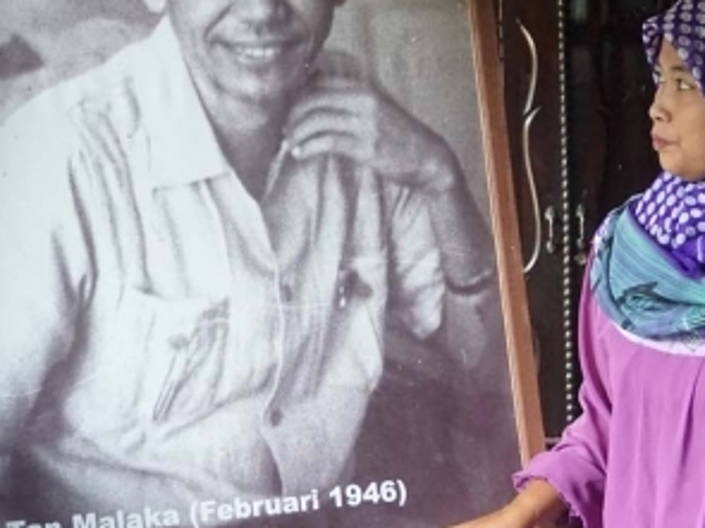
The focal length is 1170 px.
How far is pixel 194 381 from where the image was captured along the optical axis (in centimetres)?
122

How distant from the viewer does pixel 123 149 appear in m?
1.19

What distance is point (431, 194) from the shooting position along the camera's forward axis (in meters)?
1.28

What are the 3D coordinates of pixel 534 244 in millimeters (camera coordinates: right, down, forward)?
(383, -42, 2520)

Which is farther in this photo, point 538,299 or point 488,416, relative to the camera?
point 538,299

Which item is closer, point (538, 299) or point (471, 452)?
point (471, 452)

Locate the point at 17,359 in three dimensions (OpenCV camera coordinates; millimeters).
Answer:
(-339, 97, 1167)

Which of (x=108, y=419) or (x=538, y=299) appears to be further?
(x=538, y=299)

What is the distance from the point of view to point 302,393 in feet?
4.10

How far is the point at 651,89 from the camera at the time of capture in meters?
2.58

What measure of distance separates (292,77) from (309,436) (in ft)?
1.25

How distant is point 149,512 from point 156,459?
0.05m

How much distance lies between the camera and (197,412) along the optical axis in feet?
4.02

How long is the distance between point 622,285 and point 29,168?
626 millimetres

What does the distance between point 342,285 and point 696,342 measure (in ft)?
1.18

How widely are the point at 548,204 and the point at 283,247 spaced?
1399mm

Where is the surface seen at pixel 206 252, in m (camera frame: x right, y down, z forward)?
(-0.15, -0.01, 1.22)

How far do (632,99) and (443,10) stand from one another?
141 centimetres

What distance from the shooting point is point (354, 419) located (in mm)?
1262

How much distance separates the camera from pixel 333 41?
1.23 metres

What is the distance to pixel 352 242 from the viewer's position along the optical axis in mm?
1255
